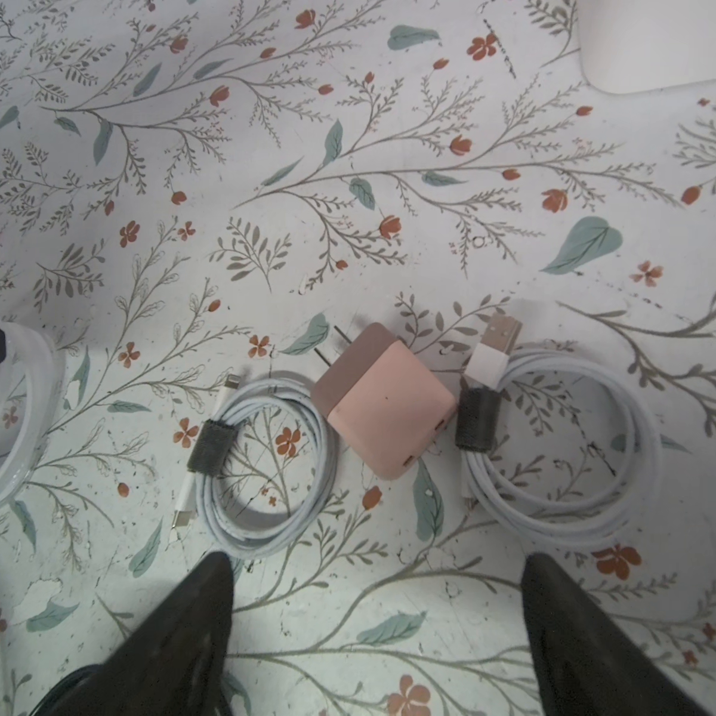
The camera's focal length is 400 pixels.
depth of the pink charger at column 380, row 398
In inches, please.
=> Around 6.2 in.
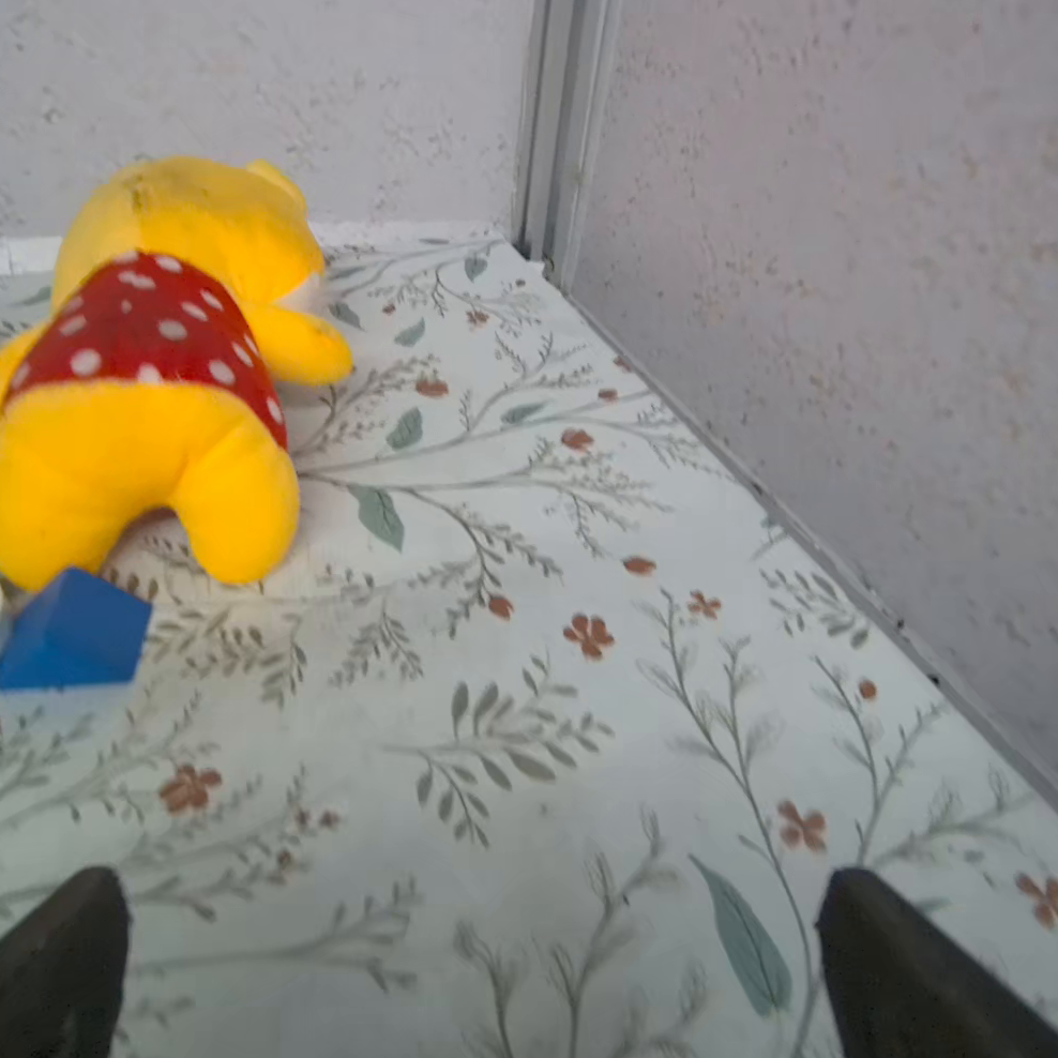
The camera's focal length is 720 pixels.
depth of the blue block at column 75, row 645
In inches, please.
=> Around 8.5 in.
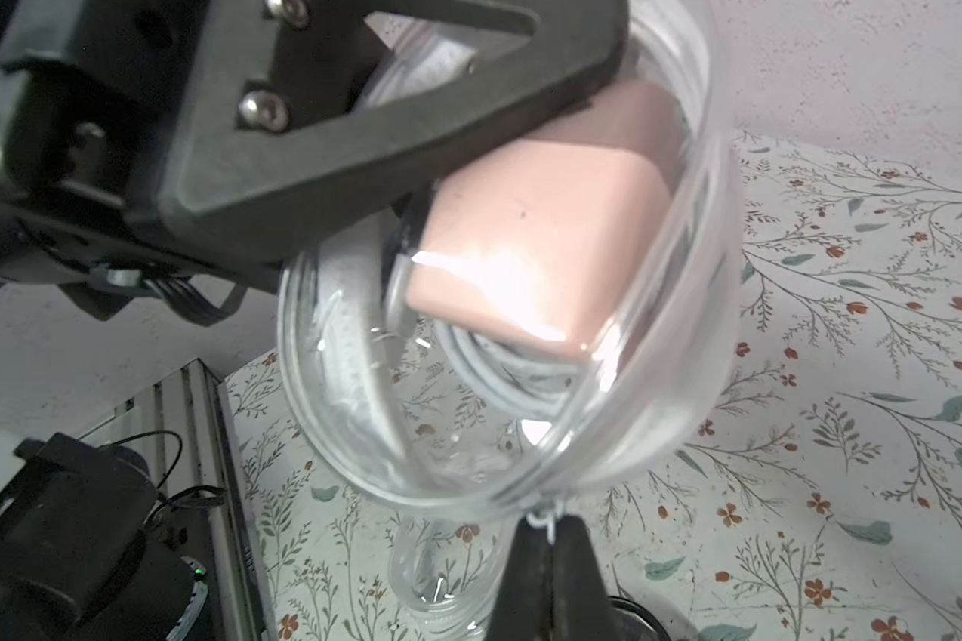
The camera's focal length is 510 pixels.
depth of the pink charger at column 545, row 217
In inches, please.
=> Around 3.4 in.
